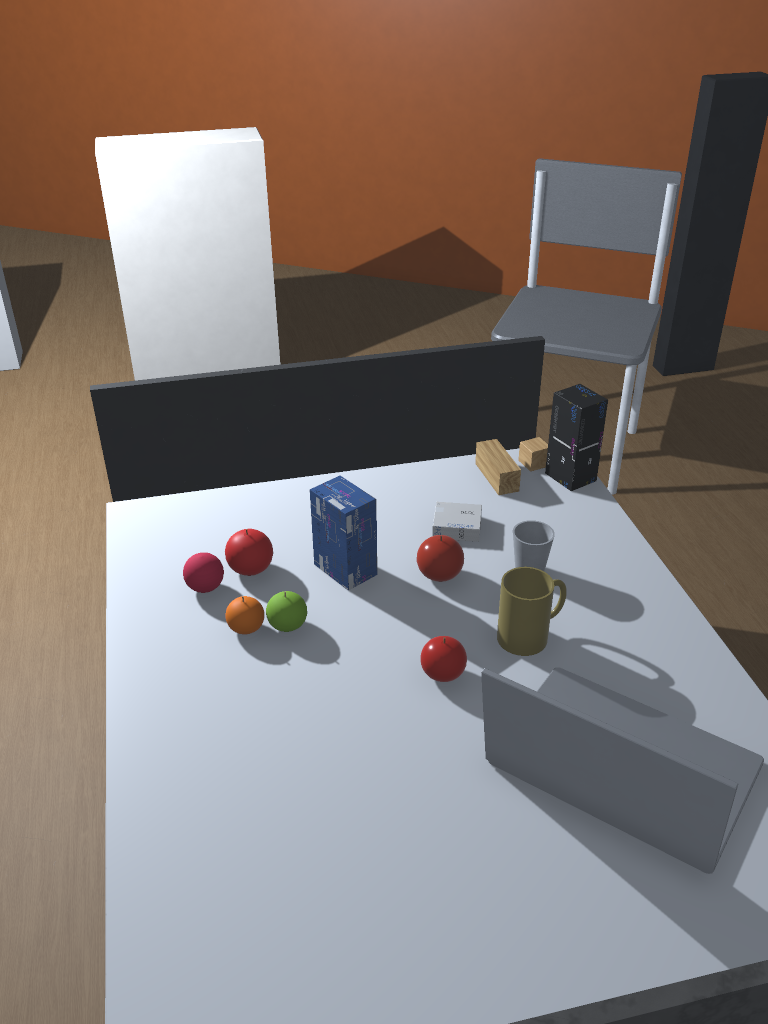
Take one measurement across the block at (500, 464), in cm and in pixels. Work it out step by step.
Actual span ≈ 6.2 cm
Edges: (485, 476), (511, 457)
Span in the image = √((511 − 485)² + (476 − 457)²) = 32 px
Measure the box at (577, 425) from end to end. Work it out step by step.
Actual span ≈ 19.9 cm
Edges: (570, 490), (582, 385)
Span in the image = √((582 − 570)² + (490 − 385)²) = 106 px
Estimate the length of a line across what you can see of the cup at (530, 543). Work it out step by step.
Actual span ≈ 6.0 cm
Edges: (513, 542), (550, 546)
Span in the image = √((550 − 513)² + (546 − 542)²) = 37 px
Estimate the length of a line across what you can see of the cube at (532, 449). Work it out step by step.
Actual span ≈ 6.4 cm
Edges: (531, 470), (534, 438)
Span in the image = √((534 − 531)² + (470 − 438)²) = 32 px
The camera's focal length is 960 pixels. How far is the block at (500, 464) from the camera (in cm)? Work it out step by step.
Distance = focal length × actual span ÷ span in the image = 960 × 6.2 ÷ 32 = 186.0 cm
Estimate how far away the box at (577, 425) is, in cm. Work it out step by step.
Distance = focal length × actual span ÷ span in the image = 960 × 19.9 ÷ 106 = 180.2 cm
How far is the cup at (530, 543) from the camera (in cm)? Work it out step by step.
Distance = focal length × actual span ÷ span in the image = 960 × 6.0 ÷ 37 = 155.7 cm
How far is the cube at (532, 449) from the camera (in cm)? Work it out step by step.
Distance = focal length × actual span ÷ span in the image = 960 × 6.4 ÷ 32 = 192.0 cm
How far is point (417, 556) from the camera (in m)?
1.60
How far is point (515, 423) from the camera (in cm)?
218.8
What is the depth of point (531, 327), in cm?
281.2
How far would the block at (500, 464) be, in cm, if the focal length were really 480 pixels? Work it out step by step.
Distance = focal length × actual span ÷ span in the image = 480 × 6.2 ÷ 32 = 93.0 cm
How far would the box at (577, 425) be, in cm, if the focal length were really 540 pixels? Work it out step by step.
Distance = focal length × actual span ÷ span in the image = 540 × 19.9 ÷ 106 = 101.4 cm
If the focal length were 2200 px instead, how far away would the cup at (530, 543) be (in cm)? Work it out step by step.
Distance = focal length × actual span ÷ span in the image = 2200 × 6.0 ÷ 37 = 356.8 cm
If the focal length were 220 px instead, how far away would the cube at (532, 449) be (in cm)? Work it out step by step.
Distance = focal length × actual span ÷ span in the image = 220 × 6.4 ÷ 32 = 44.0 cm
